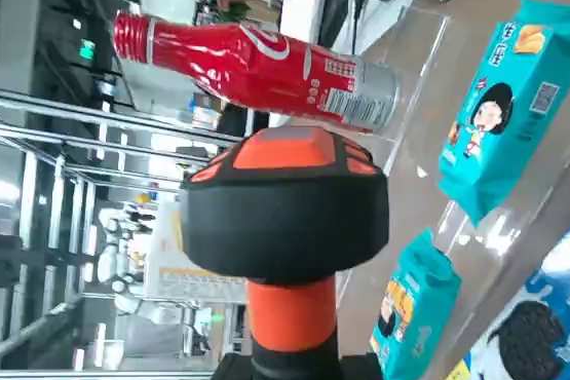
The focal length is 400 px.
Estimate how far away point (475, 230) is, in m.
0.411
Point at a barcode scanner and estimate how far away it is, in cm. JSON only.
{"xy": [288, 264], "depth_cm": 8.9}
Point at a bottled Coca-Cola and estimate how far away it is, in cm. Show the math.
Pixel: (253, 67)
Edges: (114, 25), (394, 110)
Size in the image = sqrt((394 - 114)^2 + (110 - 25)^2) = 293 px
Real size: about 18.5 cm
Depth = focal length * real size / size in the image = 400 * 18.5 / 293 = 25.3 cm
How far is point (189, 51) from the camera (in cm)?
24.7
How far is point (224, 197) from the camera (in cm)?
8.7
